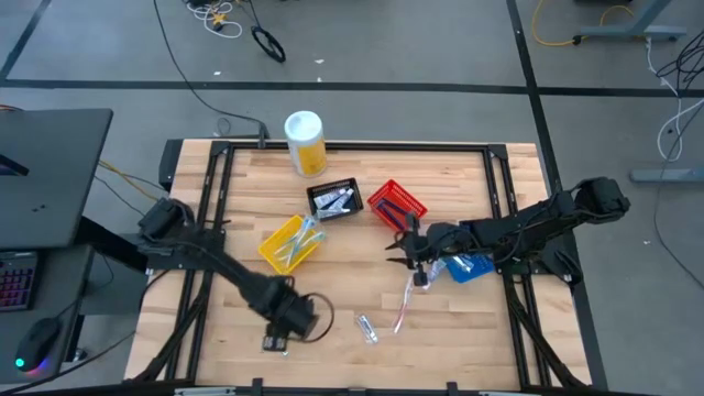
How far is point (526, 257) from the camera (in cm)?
90.6
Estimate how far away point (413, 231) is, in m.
0.91
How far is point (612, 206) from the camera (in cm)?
66.6
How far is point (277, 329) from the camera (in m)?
0.82
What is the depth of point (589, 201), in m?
0.71
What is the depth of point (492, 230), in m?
0.79
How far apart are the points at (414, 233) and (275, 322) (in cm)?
40.4
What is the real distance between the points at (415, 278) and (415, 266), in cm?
3.7
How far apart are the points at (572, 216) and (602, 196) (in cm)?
6.6
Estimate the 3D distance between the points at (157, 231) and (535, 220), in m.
0.75
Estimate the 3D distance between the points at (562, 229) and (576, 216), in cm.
10.5
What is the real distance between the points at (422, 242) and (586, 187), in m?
0.36
